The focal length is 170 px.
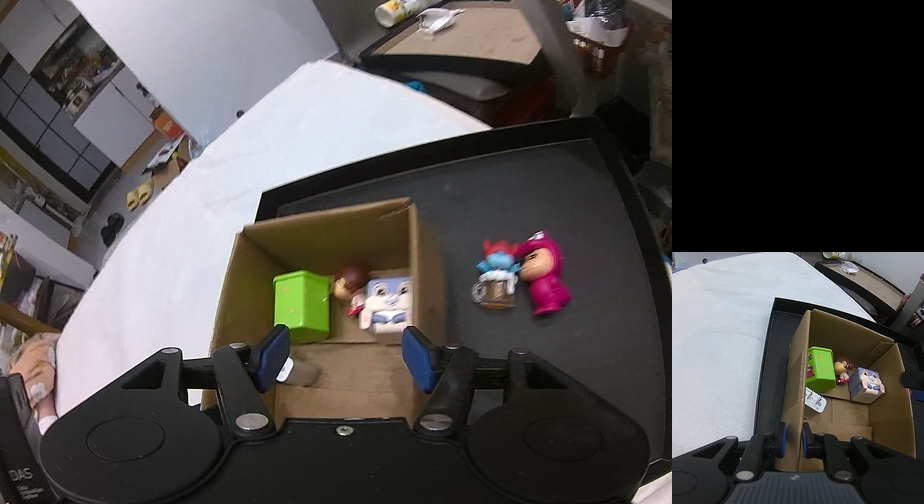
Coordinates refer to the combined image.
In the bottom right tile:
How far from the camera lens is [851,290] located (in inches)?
20.71

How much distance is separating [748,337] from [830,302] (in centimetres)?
25.1

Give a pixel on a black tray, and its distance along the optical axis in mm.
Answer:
(771, 370), 267 mm

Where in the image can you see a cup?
(833,252)

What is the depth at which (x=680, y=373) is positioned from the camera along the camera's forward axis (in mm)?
222

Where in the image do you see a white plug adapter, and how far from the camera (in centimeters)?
[815, 403], 20.1 centimeters

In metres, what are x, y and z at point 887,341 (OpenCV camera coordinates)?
(0.142, -0.061, 0.239)

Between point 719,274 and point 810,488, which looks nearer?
point 810,488

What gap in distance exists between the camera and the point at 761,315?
32.6cm

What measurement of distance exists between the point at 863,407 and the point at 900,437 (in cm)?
9.0

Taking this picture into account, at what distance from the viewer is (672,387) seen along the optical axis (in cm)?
20.8

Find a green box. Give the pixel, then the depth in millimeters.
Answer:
[821, 370], 218 millimeters

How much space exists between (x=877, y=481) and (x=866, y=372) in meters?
0.227

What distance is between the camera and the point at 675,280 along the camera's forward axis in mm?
329

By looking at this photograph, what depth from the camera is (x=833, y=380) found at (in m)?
0.218

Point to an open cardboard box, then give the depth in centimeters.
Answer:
[895, 393], 21.6 centimeters

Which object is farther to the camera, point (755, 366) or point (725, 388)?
point (755, 366)

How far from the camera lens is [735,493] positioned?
0.043 meters

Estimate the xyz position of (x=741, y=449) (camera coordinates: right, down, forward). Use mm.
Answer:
(-32, 40, 84)

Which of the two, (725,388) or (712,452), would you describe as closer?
(712,452)

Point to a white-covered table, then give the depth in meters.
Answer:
[694, 337], 0.261 meters

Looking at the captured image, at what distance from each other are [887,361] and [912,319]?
45.7 centimetres

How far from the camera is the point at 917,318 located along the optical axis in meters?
0.497
